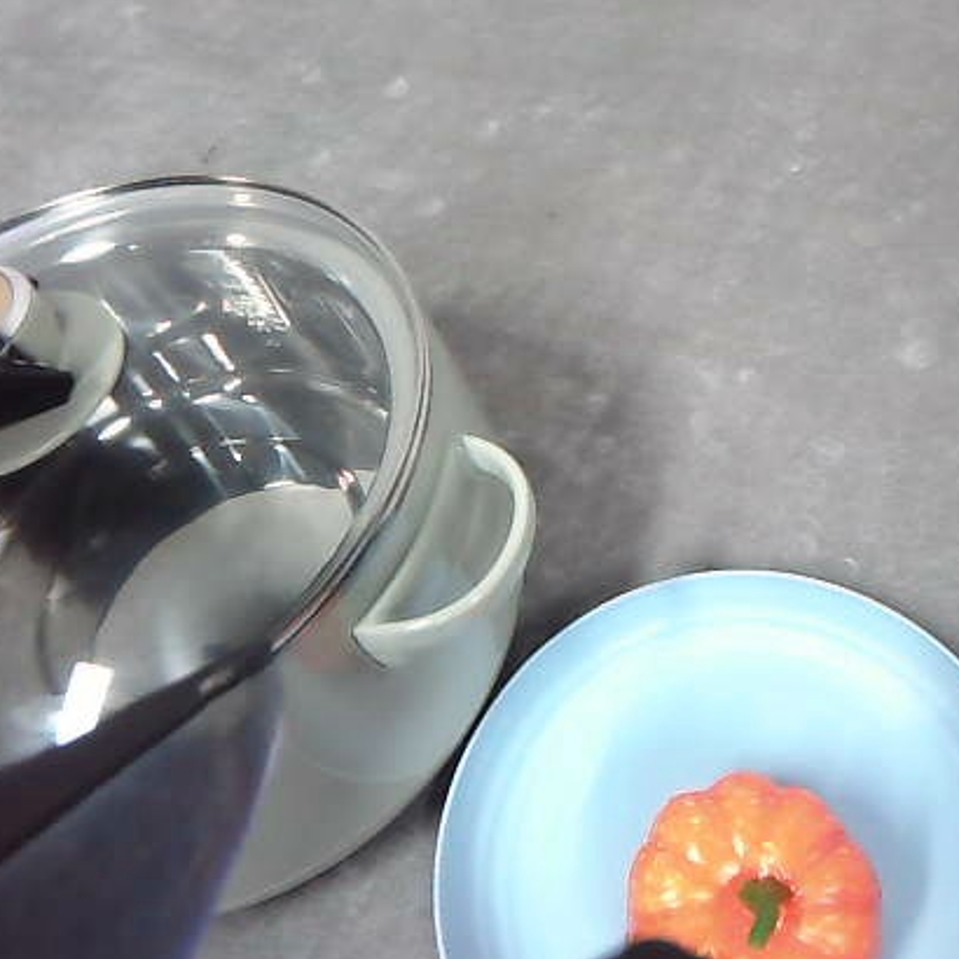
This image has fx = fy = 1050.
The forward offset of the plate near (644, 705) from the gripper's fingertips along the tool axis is 220 mm.
